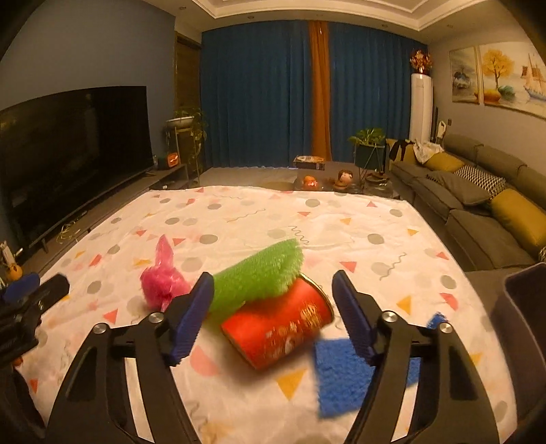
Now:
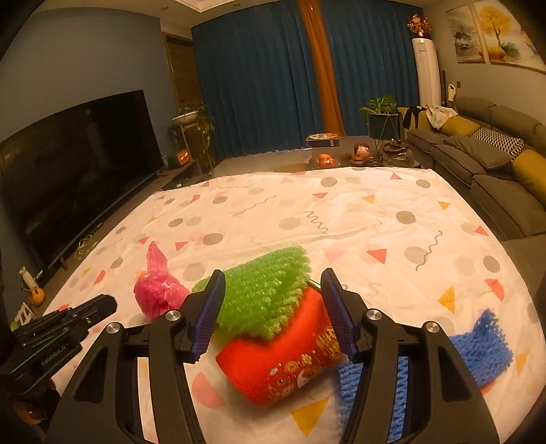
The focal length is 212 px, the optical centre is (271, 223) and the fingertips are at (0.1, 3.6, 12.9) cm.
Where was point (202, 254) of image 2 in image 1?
[198, 251]
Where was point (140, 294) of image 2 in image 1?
[146, 283]
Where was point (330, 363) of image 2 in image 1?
[308, 335]
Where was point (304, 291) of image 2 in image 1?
[294, 280]
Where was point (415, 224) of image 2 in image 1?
[383, 245]
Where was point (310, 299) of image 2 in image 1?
[298, 285]
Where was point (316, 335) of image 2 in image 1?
[301, 310]
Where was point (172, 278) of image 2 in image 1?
[177, 272]
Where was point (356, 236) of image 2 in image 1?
[332, 250]
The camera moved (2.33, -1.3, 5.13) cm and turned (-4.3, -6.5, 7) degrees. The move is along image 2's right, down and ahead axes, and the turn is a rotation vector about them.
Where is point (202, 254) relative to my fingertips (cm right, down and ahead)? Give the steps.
Match in image 1: (198, 251)
Lens distortion: small
With the camera's turn undone = (198, 251) rotated by (4.3, 6.5, -7) degrees = (227, 241)
Shift in x = 227 - 202 = 25 px
Pixels from centre = 227 - 271 = -44 px
Depth = (focal length * move right - pixels from centre * move ahead) / shift = (212 * 2.33 - (-44) * 5.13) / 25 = (493.96 - (-225.72)) / 25 = 719.68 / 25 = 28.8 cm
Right of the camera ~ -9.9 cm
Down from the camera ~ 4.5 cm
Offset = (right, down, depth) - fingertips = (-9.9, 4.5, 28.8) - (0.1, 3.6, 12.9) = (-10.0, 0.9, 15.9) cm
Between the fingers? no
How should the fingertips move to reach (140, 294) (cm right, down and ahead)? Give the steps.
Match in image 1: (146, 283)
Lens distortion: too large to triangulate
Estimated depth ~ 16.8 cm
Right of the camera ~ -12.7 cm
Down from the camera ~ 6.9 cm
Offset = (right, down, depth) - fingertips = (-12.7, 6.9, 16.8) - (0.1, 3.6, 12.9) = (-12.8, 3.3, 3.9) cm
Between the fingers? no
